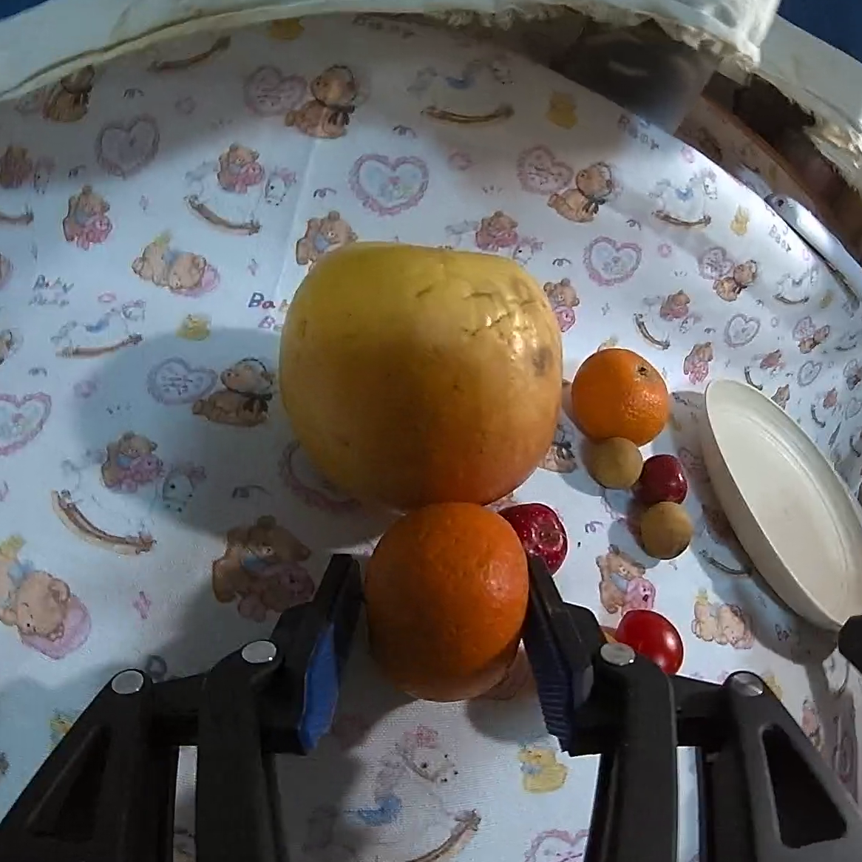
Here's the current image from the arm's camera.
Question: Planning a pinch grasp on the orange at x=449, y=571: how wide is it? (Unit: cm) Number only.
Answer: 3.6

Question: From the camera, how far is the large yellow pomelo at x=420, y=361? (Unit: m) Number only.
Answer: 0.099

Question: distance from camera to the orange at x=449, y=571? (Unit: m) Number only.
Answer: 0.091

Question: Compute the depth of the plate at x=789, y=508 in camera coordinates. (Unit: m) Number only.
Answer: 0.236

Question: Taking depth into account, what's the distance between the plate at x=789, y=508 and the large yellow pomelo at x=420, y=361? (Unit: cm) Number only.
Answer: 28.8

